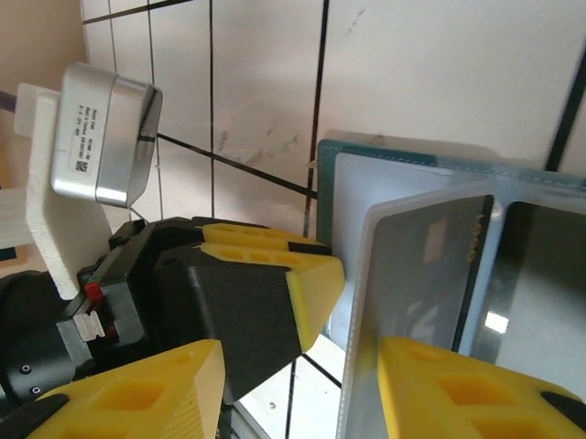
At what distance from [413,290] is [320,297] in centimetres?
5.2

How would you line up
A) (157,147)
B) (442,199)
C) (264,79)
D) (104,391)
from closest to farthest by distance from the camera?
(104,391) < (442,199) < (264,79) < (157,147)

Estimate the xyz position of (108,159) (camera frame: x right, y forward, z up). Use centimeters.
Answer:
(-6.1, 11.9, 2.1)

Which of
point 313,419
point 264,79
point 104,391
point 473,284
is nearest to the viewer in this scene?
point 104,391

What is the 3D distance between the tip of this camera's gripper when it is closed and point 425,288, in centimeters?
4.0

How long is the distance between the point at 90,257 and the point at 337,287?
10.4cm

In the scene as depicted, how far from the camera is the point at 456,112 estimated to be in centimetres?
12.3

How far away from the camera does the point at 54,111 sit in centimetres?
11.4

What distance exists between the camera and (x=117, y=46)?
0.356 m

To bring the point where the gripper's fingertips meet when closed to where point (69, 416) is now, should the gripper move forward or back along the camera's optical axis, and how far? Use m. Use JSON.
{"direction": "back", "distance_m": 0.035}

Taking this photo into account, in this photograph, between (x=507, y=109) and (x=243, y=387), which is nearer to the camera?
(x=507, y=109)

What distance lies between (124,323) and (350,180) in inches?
3.95

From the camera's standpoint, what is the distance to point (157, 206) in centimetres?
35.6

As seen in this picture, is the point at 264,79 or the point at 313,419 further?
the point at 313,419

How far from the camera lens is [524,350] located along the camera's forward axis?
0.361ft

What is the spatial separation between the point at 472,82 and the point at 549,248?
57 mm

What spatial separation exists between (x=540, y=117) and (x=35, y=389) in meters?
0.189

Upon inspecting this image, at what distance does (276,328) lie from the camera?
0.440ft

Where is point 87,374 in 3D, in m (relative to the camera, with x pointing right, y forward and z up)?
(-0.063, 0.110, -0.047)

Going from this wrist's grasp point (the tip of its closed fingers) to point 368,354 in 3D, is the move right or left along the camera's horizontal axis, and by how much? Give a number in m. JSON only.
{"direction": "right", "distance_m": 0.017}

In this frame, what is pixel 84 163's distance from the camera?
0.118 meters

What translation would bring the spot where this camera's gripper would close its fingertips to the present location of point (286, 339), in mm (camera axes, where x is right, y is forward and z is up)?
(-5, 43, -10)

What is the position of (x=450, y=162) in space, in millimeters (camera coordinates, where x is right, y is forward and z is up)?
(54, 124, 21)

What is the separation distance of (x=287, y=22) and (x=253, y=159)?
77 millimetres

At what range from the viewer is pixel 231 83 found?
22.0 centimetres

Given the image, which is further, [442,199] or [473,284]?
[473,284]

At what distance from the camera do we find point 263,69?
0.195 m
